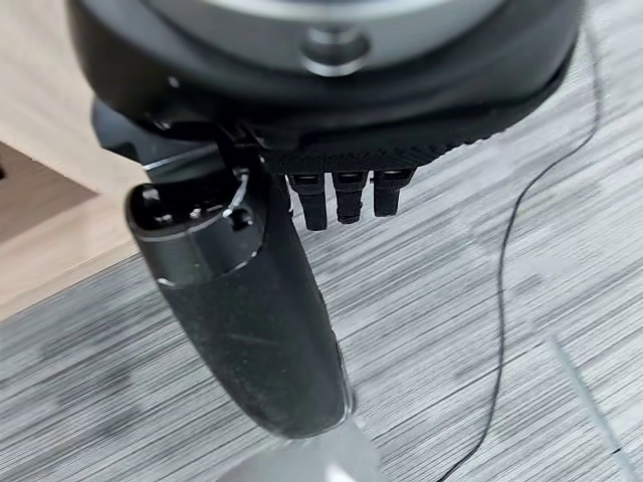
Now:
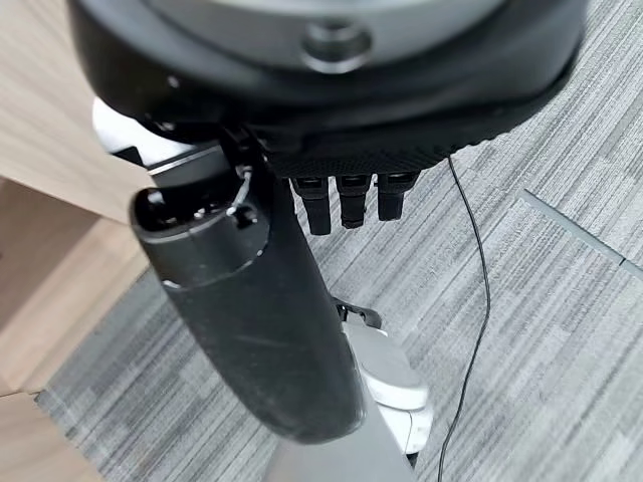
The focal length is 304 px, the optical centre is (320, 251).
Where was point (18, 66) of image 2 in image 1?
[66, 51]
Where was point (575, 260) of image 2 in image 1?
[574, 430]
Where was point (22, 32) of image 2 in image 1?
hidden
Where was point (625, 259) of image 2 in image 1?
[622, 449]
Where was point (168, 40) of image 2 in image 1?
on the gripper
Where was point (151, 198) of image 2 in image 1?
on the gripper
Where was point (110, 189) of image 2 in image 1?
[132, 183]
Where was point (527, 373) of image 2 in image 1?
out of view
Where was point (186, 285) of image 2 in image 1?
on the gripper
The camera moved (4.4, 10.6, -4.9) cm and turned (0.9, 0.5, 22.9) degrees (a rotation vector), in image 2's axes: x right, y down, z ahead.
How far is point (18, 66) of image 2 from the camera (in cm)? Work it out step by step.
Same point in image 1: (66, 51)
Lens distortion: small
Without the rotation = (66, 51) rotated by (-0.9, -0.5, -22.9) degrees = (6, 171)
Parallax in y = 171 − 66 = 105 px
Pixels from centre = 171 − 251 = -80 px
Depth = (focal length × move down − pixels from centre × move ahead) ÷ parallax = (304 × 10.6 − (-80) × (-4.9)) ÷ 105 = (3222.4 − 392) ÷ 105 = 2830.4 ÷ 105 = 27.0 cm
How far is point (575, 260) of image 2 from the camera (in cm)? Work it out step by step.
Same point in image 1: (574, 430)
Lens distortion: small
Without the rotation = (574, 430) rotated by (-0.9, -0.5, -22.9) degrees = (622, 322)
Parallax in y = 322 − 260 = 62 px
Pixels from centre = 322 − 251 = 71 px
Depth = (focal length × move down − pixels from centre × move ahead) ÷ parallax = (304 × 10.6 − 71 × (-4.9)) ÷ 62 = (3222.4 − (-347.9)) ÷ 62 = 3570.3 ÷ 62 = 57.6 cm
